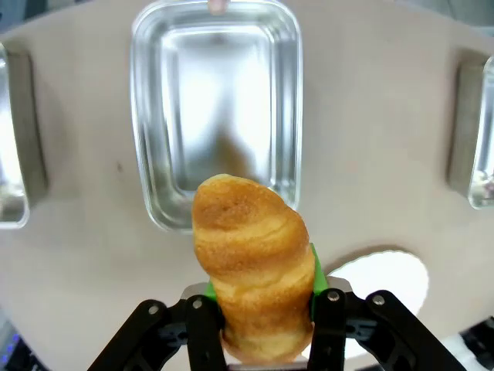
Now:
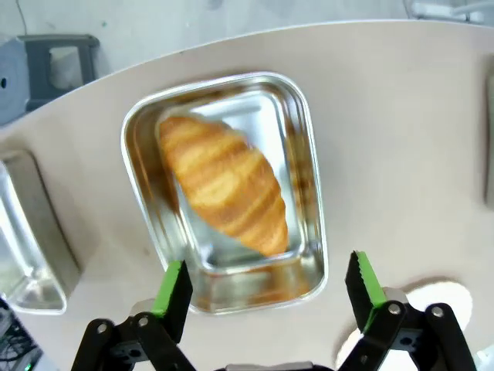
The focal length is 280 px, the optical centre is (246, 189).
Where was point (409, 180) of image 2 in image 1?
[378, 138]
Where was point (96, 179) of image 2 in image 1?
[88, 87]
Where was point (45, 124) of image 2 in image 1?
[51, 30]
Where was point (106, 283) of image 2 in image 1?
[70, 200]
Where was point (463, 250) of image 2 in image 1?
[422, 222]
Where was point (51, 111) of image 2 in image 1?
[60, 19]
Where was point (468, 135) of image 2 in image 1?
[437, 112]
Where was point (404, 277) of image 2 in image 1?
[364, 236]
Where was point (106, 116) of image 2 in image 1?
[114, 28]
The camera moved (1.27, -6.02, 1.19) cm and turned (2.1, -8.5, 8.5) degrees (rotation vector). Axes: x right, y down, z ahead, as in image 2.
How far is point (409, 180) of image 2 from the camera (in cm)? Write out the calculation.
Same point in image 1: (378, 138)
Lens distortion: too large to triangulate
Estimated depth: about 24.5 cm
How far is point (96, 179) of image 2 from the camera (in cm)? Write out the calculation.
Same point in image 1: (88, 87)
Lens distortion: too large to triangulate
Estimated depth: about 24.5 cm
